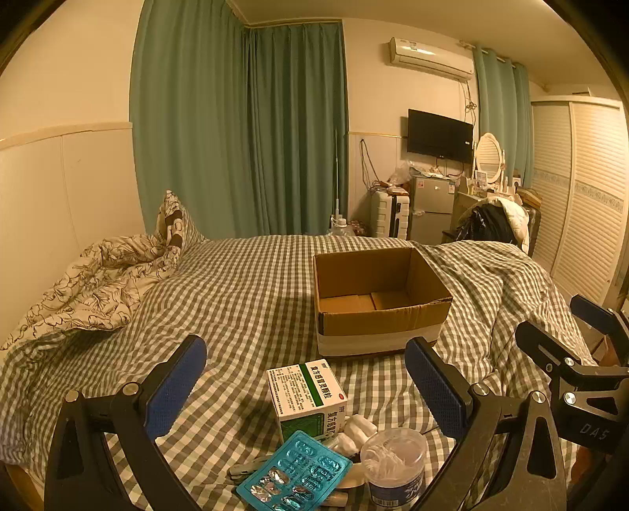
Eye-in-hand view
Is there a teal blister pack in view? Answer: yes
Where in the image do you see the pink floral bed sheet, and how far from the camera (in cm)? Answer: pink floral bed sheet not found
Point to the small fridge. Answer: (432,208)
